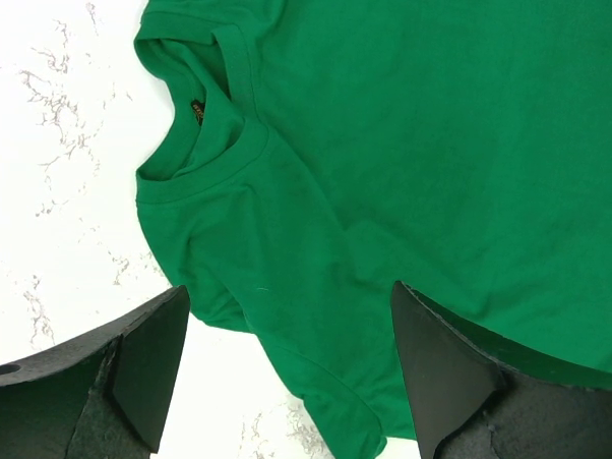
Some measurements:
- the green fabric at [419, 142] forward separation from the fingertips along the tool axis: 0.164 metres
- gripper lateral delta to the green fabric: 0.095 metres right
